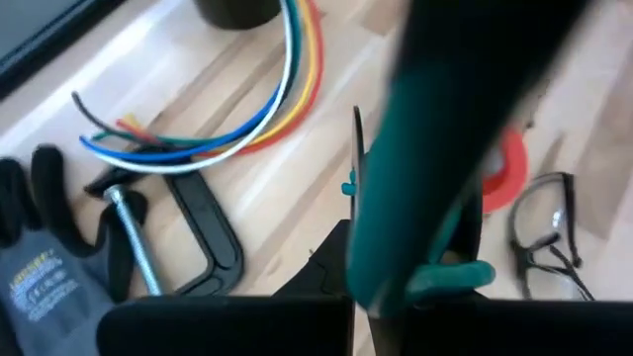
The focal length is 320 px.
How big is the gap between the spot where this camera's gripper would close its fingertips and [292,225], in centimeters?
16.9

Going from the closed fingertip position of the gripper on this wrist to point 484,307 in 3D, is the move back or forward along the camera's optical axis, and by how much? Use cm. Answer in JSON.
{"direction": "back", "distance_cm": 7.4}

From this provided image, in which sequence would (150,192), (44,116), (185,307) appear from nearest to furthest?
(185,307) < (150,192) < (44,116)

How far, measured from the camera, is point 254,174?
0.952ft

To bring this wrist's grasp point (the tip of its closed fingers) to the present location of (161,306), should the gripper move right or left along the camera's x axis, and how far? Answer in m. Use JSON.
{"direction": "left", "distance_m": 0.027}

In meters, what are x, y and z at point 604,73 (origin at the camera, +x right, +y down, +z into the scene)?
(0.297, -0.112, 0.330)

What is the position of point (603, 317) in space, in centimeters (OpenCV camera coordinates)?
(3.0, 1.4, 3.4)

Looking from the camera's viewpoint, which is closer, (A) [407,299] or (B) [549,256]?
(A) [407,299]

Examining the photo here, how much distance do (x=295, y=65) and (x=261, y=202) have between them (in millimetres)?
134

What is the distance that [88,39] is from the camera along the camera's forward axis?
1.136 feet

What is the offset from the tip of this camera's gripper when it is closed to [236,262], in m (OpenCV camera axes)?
(-0.076, 0.045, 0.144)

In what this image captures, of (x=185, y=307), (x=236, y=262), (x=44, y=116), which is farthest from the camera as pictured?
(x=44, y=116)

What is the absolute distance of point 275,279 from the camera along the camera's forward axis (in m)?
0.258

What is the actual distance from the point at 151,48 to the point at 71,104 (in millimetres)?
97

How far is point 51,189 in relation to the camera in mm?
268

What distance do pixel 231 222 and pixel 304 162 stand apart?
0.083 m

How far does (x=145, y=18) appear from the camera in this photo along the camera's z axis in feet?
1.170

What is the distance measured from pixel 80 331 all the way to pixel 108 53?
27.5 cm

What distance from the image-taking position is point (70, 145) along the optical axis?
301 millimetres

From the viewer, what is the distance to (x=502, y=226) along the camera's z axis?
0.274 metres

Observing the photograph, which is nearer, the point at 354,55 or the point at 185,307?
the point at 185,307

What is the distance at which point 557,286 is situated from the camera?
0.253m

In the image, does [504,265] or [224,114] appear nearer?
[504,265]

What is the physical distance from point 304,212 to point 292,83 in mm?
125

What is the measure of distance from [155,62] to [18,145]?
14.9 cm

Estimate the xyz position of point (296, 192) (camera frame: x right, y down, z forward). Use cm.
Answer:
(-2.1, 1.0, 28.4)

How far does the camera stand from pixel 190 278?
256 mm
